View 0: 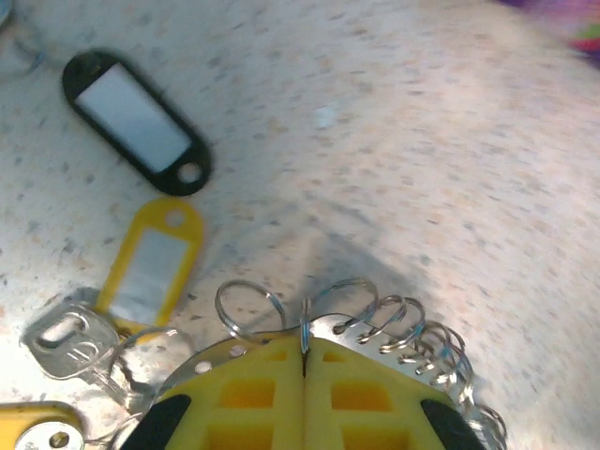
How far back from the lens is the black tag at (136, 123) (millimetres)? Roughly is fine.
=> 108 mm
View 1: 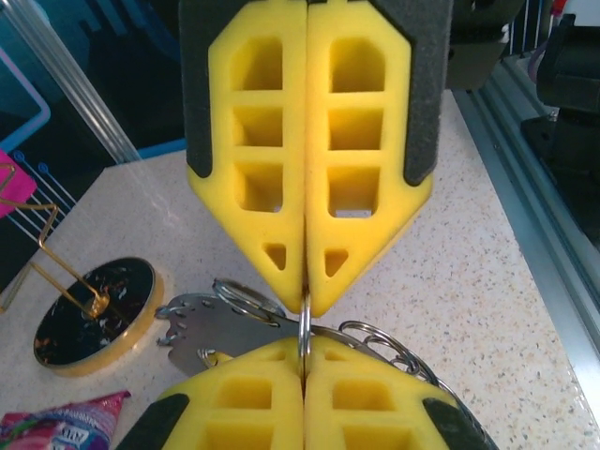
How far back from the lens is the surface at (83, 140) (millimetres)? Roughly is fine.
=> 739 mm
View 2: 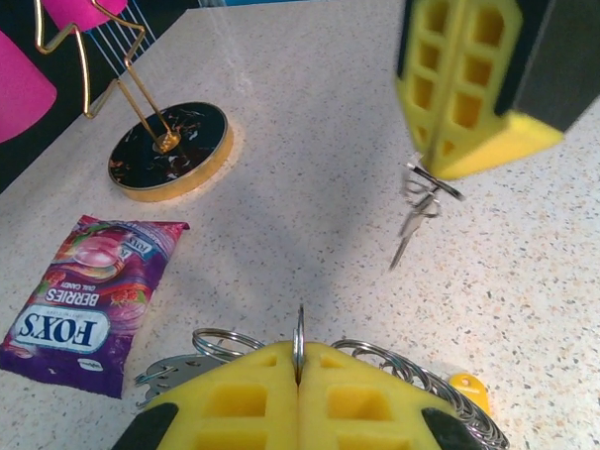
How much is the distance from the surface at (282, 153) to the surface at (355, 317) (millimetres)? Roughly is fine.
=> 211 mm
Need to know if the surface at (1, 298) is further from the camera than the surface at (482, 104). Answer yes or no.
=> yes
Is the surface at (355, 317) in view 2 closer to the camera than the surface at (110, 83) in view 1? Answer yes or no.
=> yes
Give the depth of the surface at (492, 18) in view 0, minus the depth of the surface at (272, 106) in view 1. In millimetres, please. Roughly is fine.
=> 75 mm
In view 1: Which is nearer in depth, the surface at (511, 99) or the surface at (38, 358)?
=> the surface at (38, 358)
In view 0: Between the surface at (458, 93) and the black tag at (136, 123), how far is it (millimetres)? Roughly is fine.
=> 121 mm
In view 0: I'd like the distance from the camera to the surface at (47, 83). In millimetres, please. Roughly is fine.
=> 99 mm
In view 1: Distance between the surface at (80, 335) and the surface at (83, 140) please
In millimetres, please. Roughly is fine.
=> 490 mm
